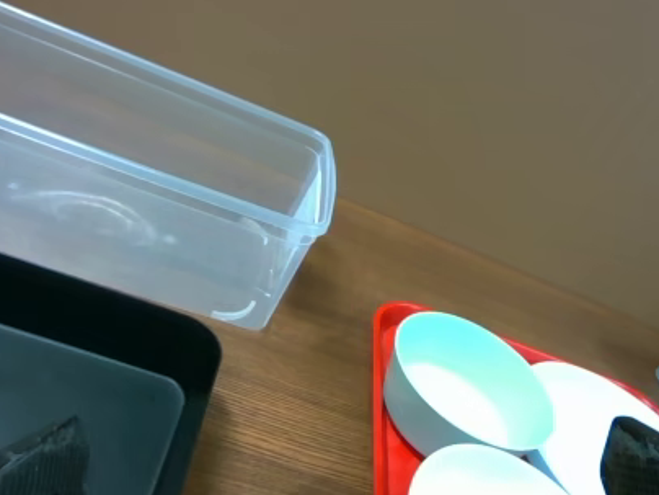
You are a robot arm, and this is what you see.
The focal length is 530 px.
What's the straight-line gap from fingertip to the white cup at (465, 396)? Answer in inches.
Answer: 12
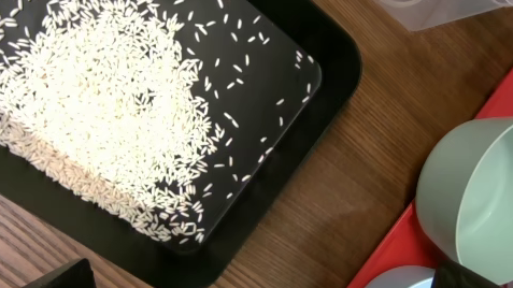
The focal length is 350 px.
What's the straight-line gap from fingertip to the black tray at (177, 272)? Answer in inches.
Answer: 6
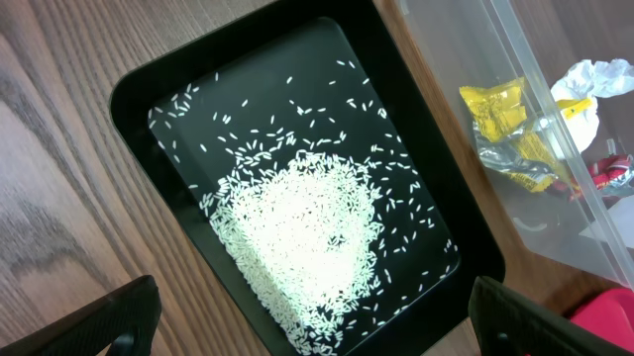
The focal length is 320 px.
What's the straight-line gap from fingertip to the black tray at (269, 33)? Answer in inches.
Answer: 8
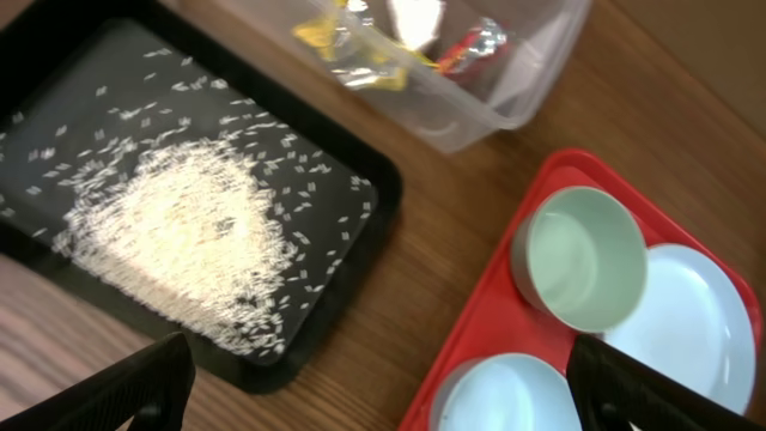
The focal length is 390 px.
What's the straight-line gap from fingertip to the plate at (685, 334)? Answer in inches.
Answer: 17
